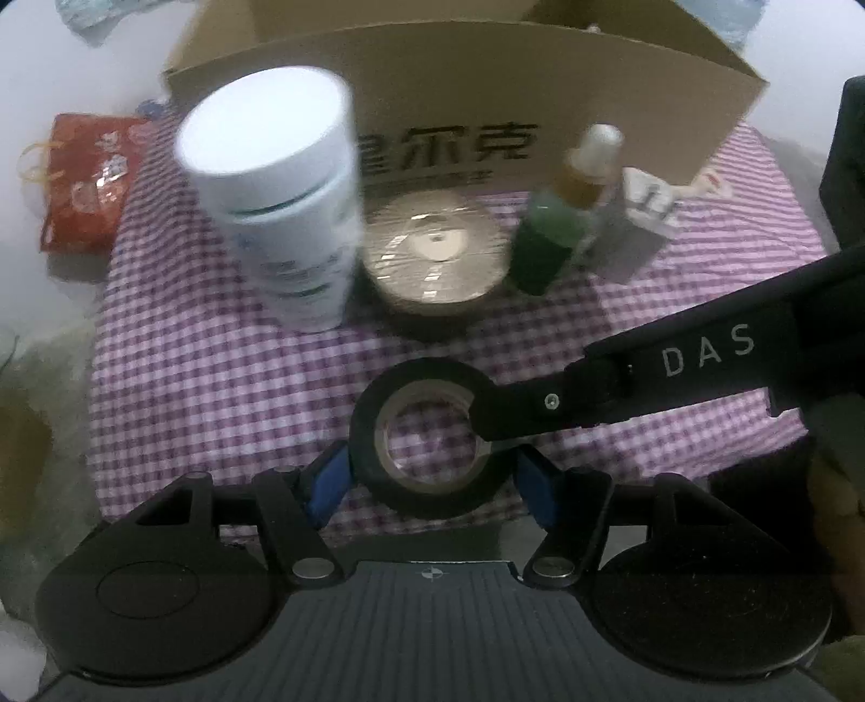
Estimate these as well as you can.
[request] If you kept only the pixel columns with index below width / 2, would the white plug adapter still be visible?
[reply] no
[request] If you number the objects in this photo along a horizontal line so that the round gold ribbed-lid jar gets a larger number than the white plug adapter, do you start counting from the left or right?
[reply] right
